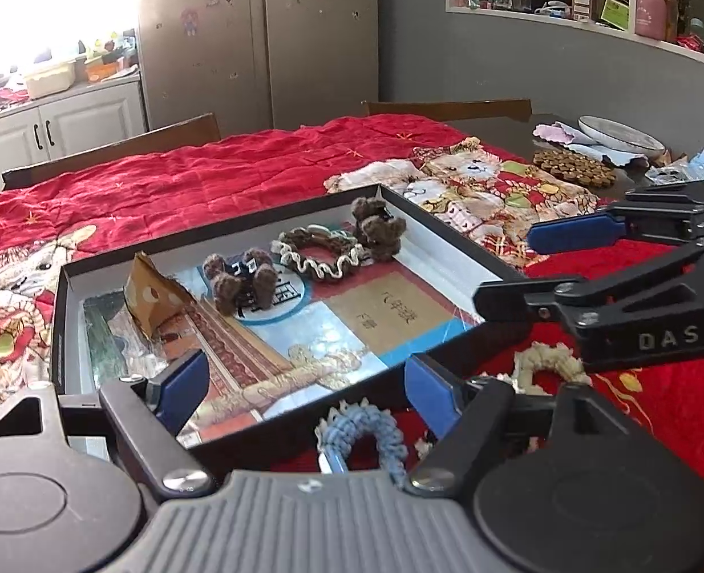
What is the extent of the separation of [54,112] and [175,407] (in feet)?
5.997

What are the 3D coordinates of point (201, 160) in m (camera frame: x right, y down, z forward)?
(-0.221, -0.185, 0.582)

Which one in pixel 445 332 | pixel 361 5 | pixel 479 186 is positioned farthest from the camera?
pixel 361 5

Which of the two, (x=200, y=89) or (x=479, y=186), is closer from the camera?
(x=479, y=186)

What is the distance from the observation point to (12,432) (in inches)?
2.68

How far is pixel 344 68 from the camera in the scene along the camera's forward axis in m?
1.492

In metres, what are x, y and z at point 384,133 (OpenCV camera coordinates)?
(0.059, -0.261, 0.696)

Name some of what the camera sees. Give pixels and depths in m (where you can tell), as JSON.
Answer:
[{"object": "brown scrunchie", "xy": [319, 252]}, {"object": "brown woven mat", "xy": [573, 169], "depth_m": 0.623}, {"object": "cream scrunchie", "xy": [547, 360], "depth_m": 0.265}, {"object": "plate", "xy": [619, 132]}, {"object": "brown paper wedge", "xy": [151, 300], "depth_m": 0.274}, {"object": "shallow black tray", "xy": [450, 236], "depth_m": 0.359}]

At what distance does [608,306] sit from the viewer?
0.409ft

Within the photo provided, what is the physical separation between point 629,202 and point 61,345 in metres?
0.362

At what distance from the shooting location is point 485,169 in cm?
57.2

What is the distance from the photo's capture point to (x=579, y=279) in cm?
15.1

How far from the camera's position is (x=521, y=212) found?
0.470 metres

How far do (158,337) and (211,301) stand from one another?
5.4 centimetres

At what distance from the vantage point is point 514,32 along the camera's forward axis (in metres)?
1.030

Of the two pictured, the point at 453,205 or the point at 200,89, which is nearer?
the point at 453,205

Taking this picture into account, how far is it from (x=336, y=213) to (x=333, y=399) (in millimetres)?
243

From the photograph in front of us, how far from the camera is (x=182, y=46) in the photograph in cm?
117.4
